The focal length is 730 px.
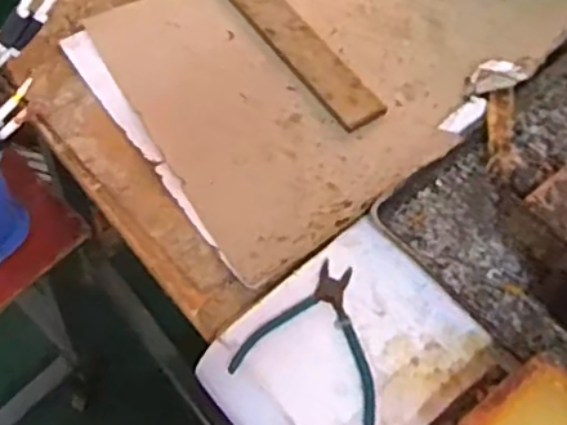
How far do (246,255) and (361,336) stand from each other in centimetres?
13.8

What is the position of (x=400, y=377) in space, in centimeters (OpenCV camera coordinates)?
(9.7, 14.4, 68.1)

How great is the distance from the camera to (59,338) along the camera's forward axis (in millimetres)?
1283

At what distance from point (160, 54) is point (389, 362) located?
1.460ft

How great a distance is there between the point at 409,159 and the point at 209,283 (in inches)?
9.52

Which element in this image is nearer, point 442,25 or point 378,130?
point 378,130

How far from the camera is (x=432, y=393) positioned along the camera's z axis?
2.236ft

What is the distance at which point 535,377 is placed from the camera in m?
0.639

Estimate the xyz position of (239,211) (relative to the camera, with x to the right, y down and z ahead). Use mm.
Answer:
(-48, -1, 782)

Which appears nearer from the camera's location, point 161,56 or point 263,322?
point 263,322

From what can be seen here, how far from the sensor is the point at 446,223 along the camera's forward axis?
0.769 m

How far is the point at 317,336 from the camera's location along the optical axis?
2.289ft

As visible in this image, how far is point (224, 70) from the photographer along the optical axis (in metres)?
0.874

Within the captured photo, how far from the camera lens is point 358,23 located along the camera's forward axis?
3.022 ft

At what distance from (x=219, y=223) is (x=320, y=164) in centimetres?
13.1

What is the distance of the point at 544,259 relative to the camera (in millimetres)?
734

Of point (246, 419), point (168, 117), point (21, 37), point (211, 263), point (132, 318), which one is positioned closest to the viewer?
point (21, 37)

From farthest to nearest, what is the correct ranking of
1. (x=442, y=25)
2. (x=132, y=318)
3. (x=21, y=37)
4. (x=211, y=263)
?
(x=132, y=318) > (x=442, y=25) > (x=211, y=263) > (x=21, y=37)

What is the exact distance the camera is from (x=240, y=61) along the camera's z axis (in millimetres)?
880

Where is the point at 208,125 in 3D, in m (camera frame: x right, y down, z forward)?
(-0.087, -0.100, 0.840)

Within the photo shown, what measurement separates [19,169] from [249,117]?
28.5 centimetres

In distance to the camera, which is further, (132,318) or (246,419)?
(132,318)

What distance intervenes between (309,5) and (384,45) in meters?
0.104
